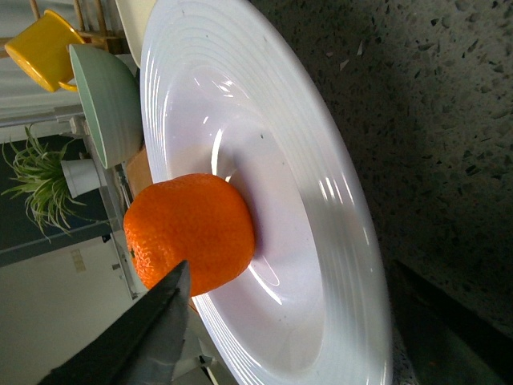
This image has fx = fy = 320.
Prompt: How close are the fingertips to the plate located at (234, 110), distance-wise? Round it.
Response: ~3 inches

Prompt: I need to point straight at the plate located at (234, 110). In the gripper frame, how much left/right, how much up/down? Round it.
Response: 1 inch to the left, 1 inch up

